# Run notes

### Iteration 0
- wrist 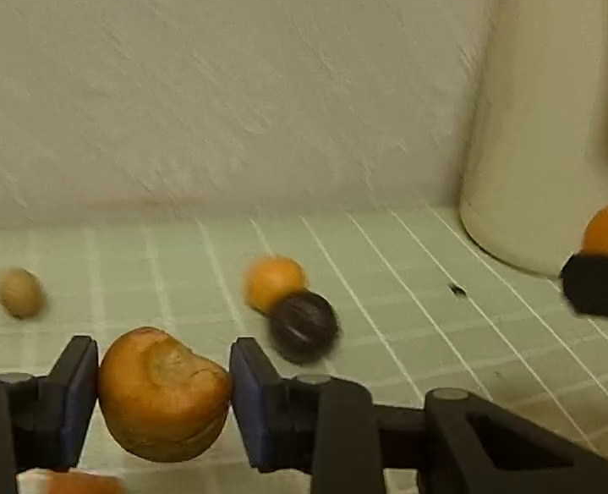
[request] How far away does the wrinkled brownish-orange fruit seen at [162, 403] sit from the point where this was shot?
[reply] Approx. 12.6 centimeters
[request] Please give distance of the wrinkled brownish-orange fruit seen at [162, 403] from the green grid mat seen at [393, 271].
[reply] Approx. 30.1 centimeters
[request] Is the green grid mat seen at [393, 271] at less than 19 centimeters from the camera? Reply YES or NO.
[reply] NO
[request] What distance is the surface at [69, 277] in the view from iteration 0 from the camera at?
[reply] Approx. 35.7 centimeters

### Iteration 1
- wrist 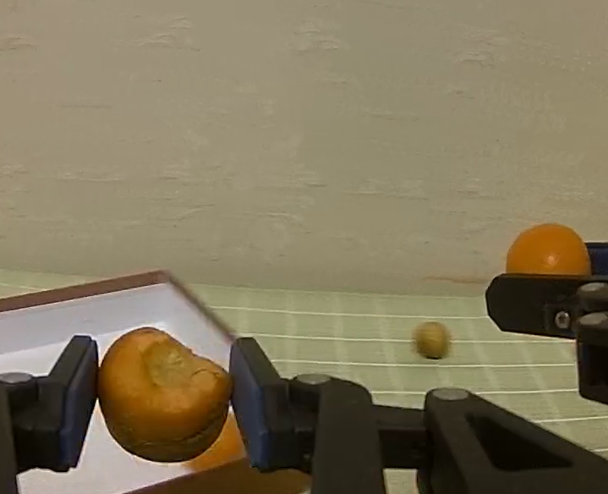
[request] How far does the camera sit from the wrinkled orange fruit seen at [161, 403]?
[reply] Approx. 12.5 centimeters
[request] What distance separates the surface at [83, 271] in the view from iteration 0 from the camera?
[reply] Approx. 36.6 centimeters

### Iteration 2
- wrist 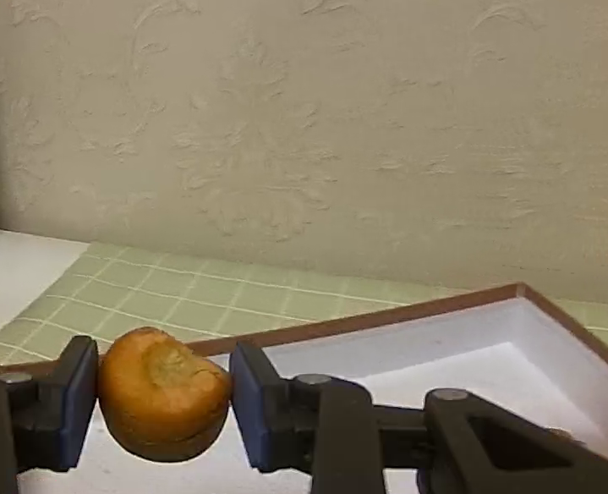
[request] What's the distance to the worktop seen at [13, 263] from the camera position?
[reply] Approx. 51.2 centimeters
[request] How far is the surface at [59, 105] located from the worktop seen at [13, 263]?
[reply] Approx. 14.8 centimeters
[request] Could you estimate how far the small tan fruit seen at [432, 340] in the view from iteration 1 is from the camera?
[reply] Approx. 46.3 centimeters
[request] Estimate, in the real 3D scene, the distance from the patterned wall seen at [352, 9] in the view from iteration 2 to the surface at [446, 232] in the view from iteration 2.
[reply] Approx. 18.6 centimeters
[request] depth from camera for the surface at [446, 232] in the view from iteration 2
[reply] Approx. 49.7 centimeters
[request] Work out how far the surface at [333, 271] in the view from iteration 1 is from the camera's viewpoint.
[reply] Approx. 57.6 centimeters
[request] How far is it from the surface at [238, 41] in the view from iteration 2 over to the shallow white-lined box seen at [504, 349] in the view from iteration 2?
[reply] Approx. 30.0 centimeters
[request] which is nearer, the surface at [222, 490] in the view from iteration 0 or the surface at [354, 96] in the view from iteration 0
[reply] The surface at [222, 490] in the view from iteration 0
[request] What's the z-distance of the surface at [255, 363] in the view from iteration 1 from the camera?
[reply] Approx. 12.6 centimeters
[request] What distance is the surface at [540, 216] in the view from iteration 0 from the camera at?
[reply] Approx. 41.0 centimeters
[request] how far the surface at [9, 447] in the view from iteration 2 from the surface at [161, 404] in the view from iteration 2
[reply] Approx. 5.1 centimeters
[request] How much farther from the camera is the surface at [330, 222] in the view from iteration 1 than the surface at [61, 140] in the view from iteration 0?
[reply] 15.9 centimeters
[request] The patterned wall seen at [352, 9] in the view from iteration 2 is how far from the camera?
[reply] Approx. 44.3 centimeters
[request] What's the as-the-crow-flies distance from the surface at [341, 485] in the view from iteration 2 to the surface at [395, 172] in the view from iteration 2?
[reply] Approx. 42.6 centimeters
